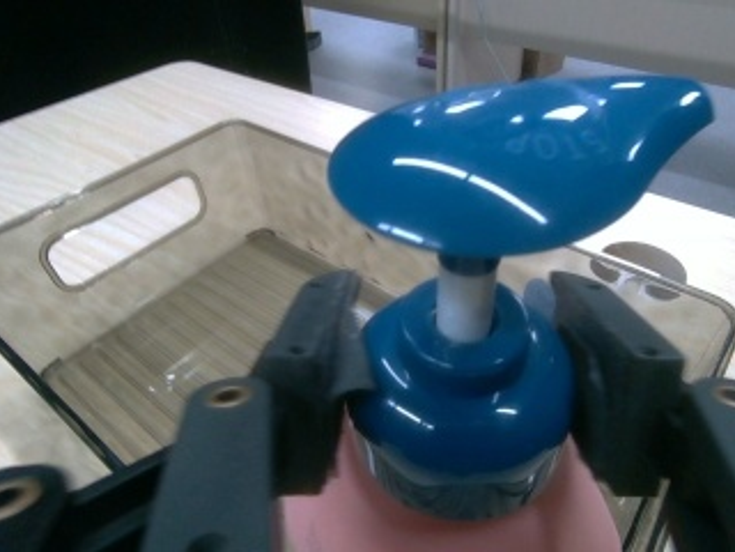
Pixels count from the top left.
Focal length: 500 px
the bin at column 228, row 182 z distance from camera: 0.30 metres.
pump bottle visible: Y.
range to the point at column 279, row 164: 0.28 metres.
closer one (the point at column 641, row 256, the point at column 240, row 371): The point at column 240, row 371.
